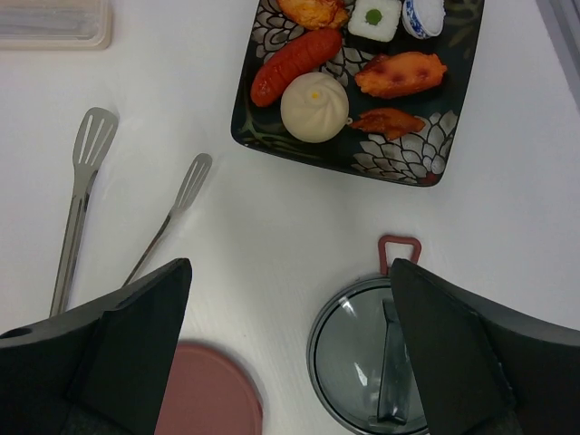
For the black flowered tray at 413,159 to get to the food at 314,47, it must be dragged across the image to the left.
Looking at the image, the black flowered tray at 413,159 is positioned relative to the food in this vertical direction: down.
